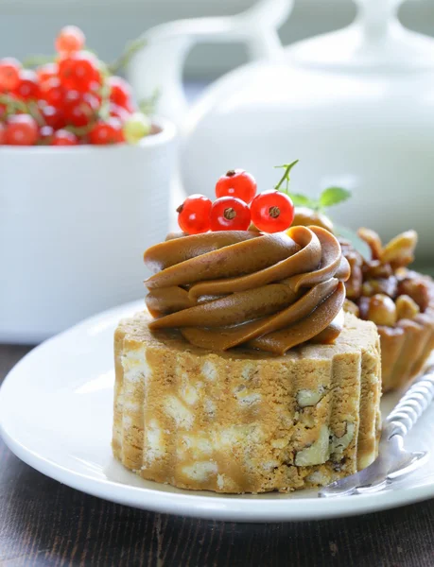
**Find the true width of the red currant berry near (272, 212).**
1.0 cm

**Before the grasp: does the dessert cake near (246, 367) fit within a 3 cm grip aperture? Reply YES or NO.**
NO

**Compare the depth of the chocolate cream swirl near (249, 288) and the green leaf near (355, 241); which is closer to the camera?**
the chocolate cream swirl

